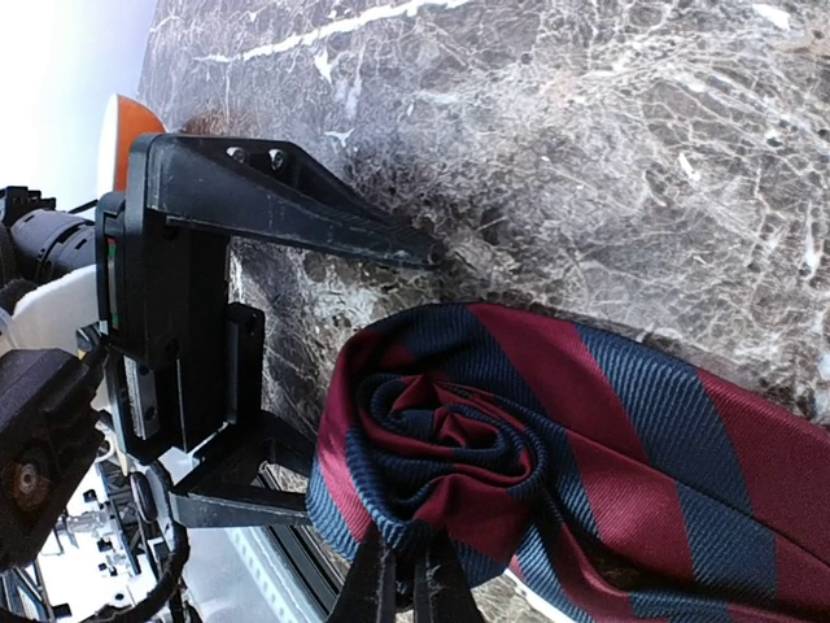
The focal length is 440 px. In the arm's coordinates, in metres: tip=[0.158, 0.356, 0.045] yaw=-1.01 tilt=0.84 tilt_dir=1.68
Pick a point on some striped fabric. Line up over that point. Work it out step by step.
Striped fabric: at (584, 461)
Going straight down, the gripper lands at: (495, 482)
Offset right in the image ≈ 0.029 m
Offset up in the image ≈ 0.017 m
Image right, in the arm's axes = (cos(yaw), sin(yaw)) = (cos(-1.01), sin(-1.01)) = (0.532, -0.847)
Image up, in the arm's axes = (-sin(yaw), cos(yaw)) = (0.847, 0.532)
Move = offset right · image right + offset up · image up = 0.029 · (0.532, -0.847) + 0.017 · (0.847, 0.532) = (0.030, -0.016) m
Goal = tip + move = (0.158, 0.356) + (0.030, -0.016) = (0.188, 0.340) m
Distance to move = √(0.030² + (-0.016)²) = 0.034 m
Lined up before moving (within 0.02 m)? 0.034 ≥ 0.02, so no
